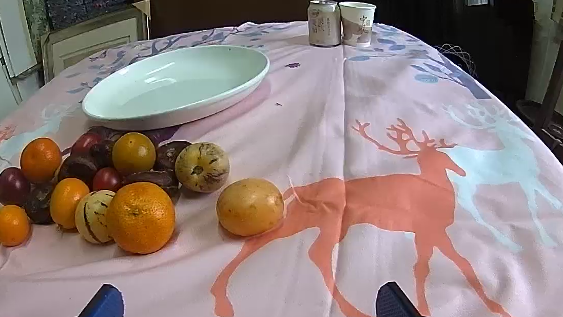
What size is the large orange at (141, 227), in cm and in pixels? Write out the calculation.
Physical size ≈ 4.6 cm
Endpoints: (141, 182), (141, 253)
Apparent size = 253 - 182 = 71 px
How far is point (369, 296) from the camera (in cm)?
15.8
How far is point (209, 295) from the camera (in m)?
0.167
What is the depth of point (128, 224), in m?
0.183
